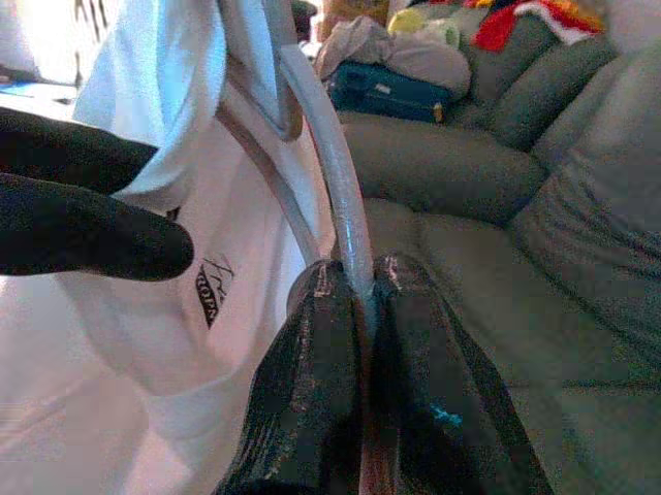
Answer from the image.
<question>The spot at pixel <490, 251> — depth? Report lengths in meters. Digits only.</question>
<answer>0.858</answer>
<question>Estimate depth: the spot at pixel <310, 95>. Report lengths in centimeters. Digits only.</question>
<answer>9.1</answer>
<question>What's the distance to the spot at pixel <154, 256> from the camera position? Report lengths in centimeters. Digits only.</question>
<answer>11.9</answer>
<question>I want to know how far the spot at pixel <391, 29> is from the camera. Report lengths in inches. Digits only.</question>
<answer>45.2</answer>
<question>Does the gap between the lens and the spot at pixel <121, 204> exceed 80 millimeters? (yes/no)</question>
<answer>Yes</answer>
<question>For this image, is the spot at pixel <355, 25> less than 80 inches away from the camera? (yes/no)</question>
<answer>Yes</answer>
